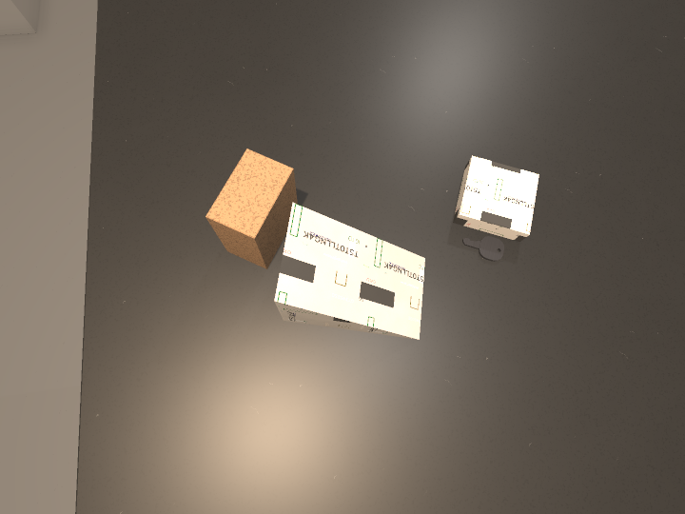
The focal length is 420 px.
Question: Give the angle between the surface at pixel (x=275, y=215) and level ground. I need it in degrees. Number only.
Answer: 90

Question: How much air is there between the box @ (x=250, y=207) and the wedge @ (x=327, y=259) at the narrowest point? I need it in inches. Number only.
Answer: 0.5

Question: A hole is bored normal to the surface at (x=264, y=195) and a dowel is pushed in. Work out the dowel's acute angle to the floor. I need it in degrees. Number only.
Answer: 90

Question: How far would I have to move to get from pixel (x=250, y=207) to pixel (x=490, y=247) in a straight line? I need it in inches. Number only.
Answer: 9.9

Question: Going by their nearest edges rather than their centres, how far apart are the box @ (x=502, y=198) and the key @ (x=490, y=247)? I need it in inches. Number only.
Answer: 0.2

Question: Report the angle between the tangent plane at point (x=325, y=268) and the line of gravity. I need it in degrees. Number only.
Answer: 56

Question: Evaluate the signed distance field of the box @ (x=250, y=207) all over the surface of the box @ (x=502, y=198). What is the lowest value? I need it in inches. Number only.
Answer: 6.5

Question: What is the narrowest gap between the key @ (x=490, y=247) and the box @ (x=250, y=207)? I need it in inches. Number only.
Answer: 6.9

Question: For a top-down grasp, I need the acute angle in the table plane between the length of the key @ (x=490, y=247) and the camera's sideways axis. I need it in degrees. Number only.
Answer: 17

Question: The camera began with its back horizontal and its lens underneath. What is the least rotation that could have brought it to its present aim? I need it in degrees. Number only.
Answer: 18

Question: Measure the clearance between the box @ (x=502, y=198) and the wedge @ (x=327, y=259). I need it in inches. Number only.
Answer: 2.0

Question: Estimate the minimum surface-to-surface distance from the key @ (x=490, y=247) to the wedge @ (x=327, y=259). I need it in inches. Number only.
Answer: 1.8

